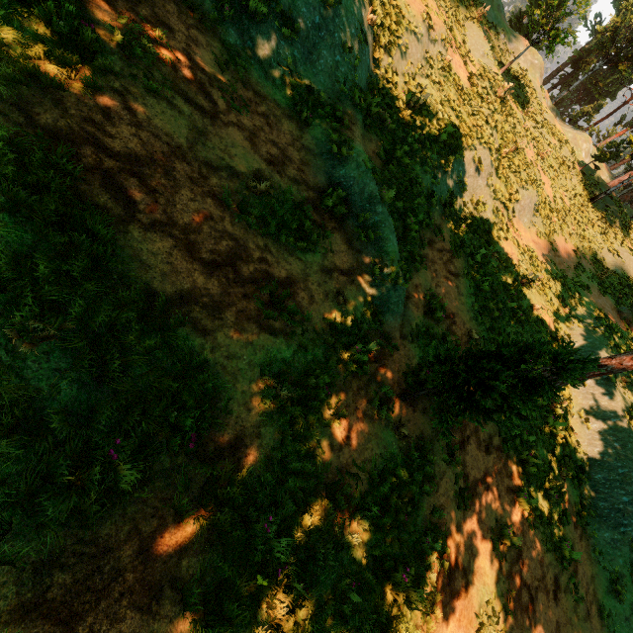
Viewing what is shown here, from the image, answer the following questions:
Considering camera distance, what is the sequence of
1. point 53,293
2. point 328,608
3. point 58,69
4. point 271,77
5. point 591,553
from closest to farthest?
point 53,293
point 58,69
point 328,608
point 271,77
point 591,553

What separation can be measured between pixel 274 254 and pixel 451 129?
9.99 meters

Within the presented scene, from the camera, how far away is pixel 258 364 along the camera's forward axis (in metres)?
5.02

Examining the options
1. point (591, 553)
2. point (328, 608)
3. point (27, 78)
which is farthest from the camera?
point (591, 553)

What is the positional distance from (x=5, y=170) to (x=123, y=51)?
123 inches

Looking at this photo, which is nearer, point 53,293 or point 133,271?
point 53,293

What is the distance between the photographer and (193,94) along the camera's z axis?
5.66 metres

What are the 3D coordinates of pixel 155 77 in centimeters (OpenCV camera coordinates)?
(-264, -392, 520)

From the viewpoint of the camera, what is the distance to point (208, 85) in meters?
5.99

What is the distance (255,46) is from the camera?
287 inches

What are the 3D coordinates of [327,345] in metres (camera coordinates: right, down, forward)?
(0.23, 0.59, 6.36)

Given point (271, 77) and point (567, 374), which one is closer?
point (567, 374)

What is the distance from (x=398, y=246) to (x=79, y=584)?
8.89m

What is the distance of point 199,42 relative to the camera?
6207 millimetres

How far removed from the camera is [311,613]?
178 inches

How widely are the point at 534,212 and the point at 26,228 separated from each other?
21268mm

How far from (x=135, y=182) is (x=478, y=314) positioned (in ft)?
35.6

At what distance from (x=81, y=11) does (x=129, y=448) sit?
242 inches

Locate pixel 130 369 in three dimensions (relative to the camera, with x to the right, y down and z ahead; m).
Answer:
(-2.12, 0.60, 3.60)

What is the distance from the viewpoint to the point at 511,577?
7.91m

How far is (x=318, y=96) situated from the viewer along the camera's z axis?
8359 mm

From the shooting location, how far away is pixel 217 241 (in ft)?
16.8

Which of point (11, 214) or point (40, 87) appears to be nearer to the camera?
point (11, 214)
